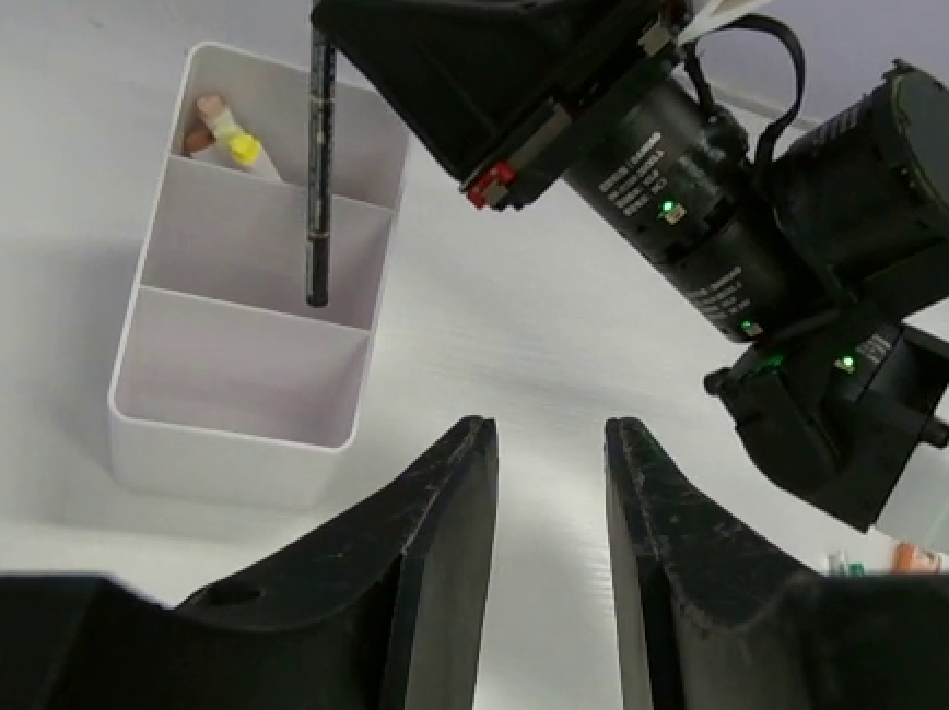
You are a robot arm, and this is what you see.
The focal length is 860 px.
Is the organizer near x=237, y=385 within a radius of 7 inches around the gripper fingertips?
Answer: Nope
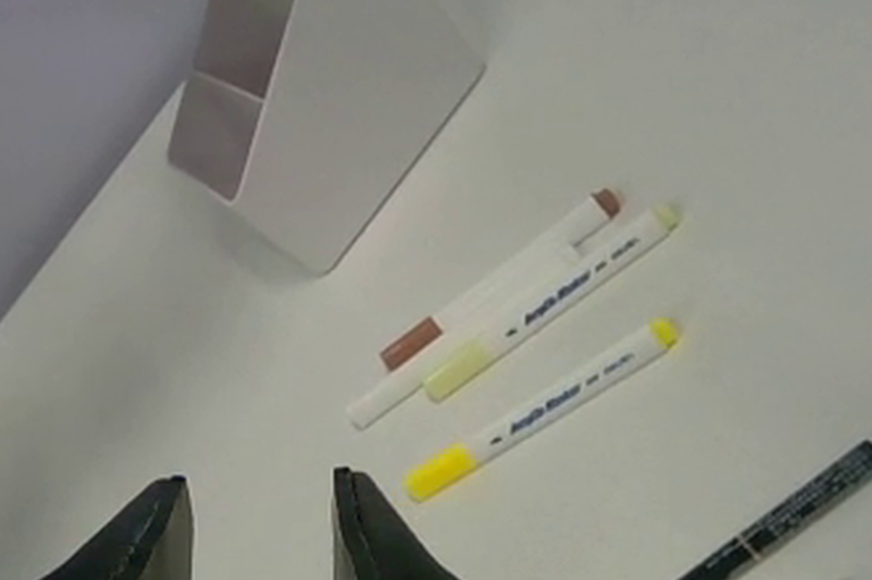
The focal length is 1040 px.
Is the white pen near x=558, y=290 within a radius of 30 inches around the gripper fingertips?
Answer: Yep
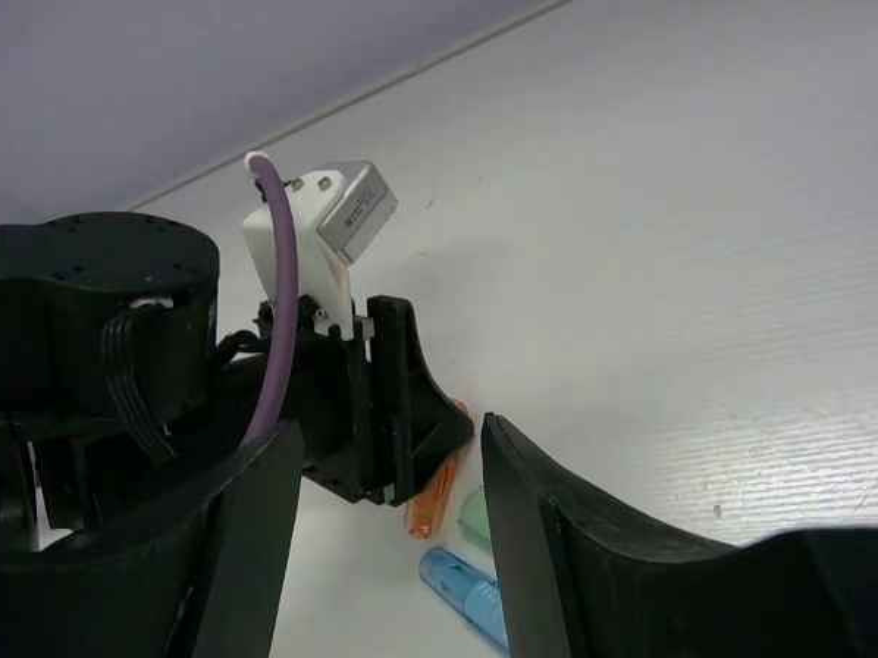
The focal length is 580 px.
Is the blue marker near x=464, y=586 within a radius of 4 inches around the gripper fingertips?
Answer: Nope
